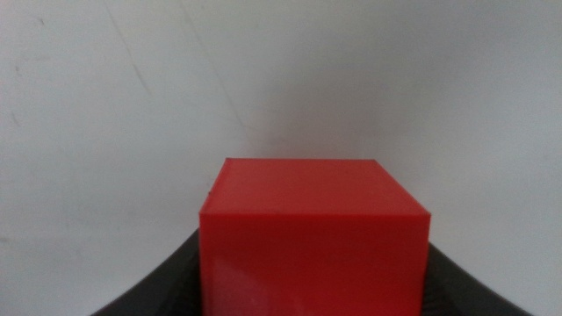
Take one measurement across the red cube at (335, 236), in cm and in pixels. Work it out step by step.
Real span ≈ 4.9 cm
Endpoints: (199, 236), (428, 236)
Apparent span = 428 − 199 = 229 px
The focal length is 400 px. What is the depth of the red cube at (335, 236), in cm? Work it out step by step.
Depth = focal length × real span / apparent span = 400 × 4.9 / 229 = 8.6 cm
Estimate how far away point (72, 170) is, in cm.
14.5
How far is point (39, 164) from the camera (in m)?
0.145
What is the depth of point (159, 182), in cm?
14.7
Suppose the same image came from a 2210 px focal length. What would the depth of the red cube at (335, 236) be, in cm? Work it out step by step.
Depth = focal length × real span / apparent span = 2210 × 4.9 / 229 = 47.3 cm
